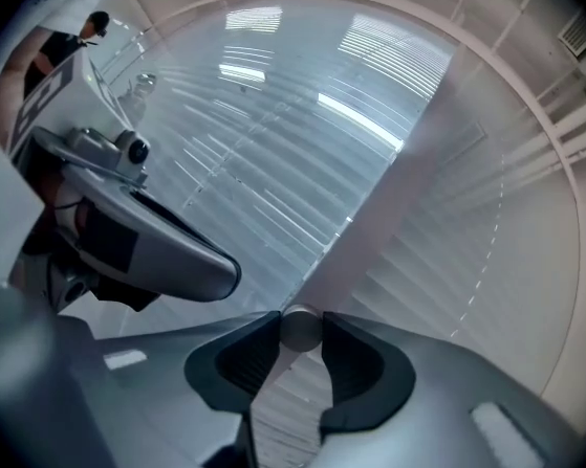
<question>I'd like to know which is nearer the camera: the surface at (202, 317) or the surface at (378, 359). Use a full sentence.</question>
<answer>Between the surface at (202, 317) and the surface at (378, 359), the one closer to the camera is the surface at (378, 359).</answer>
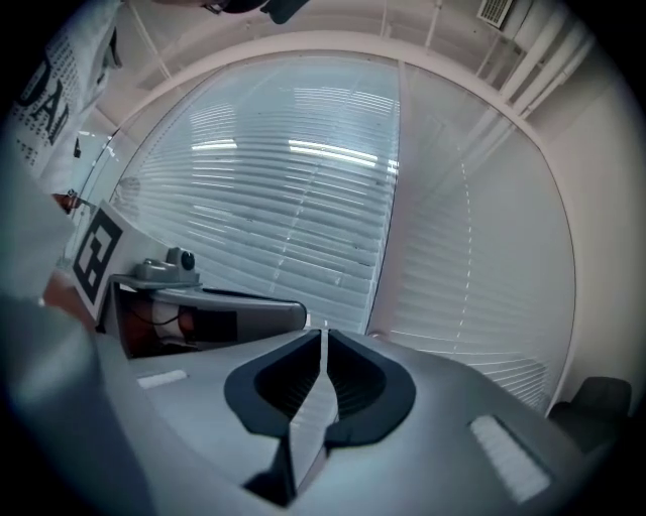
<question>I'd like to know which is nearer the camera: the surface at (224, 247) or the surface at (306, 118). Use a full sentence.</question>
<answer>Between the surface at (224, 247) and the surface at (306, 118), the one closer to the camera is the surface at (224, 247).</answer>
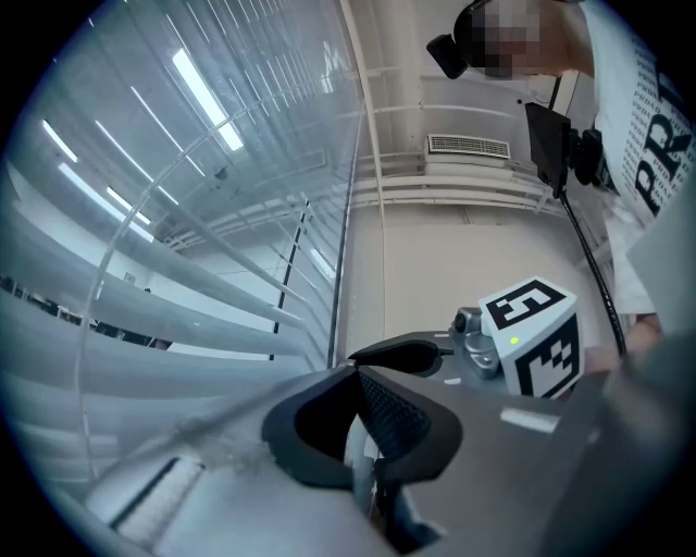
<question>I'd like to know which is nearer the camera: the surface at (429, 227) or the surface at (473, 371). Use a full sentence.</question>
<answer>Between the surface at (429, 227) and the surface at (473, 371), the one closer to the camera is the surface at (473, 371).</answer>
